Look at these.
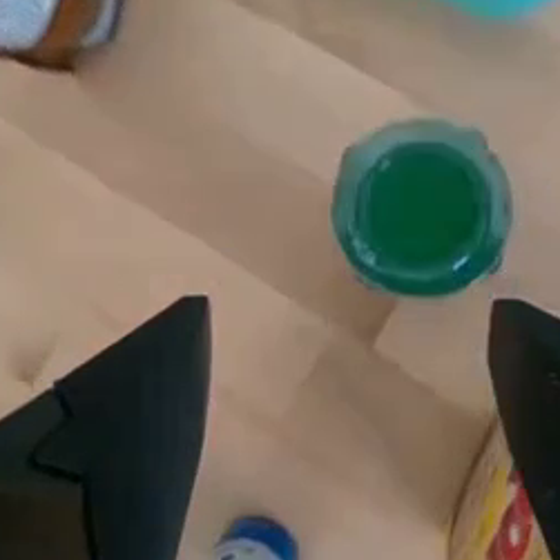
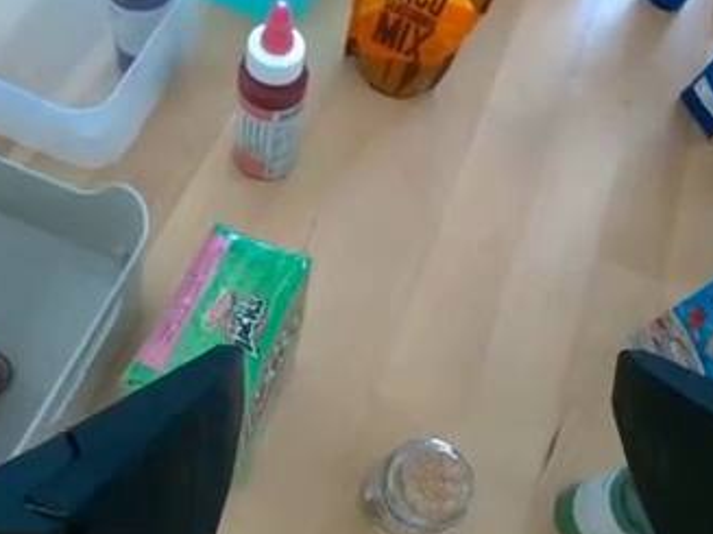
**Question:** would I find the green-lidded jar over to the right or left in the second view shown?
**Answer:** Right

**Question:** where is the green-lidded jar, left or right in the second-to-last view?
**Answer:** Right

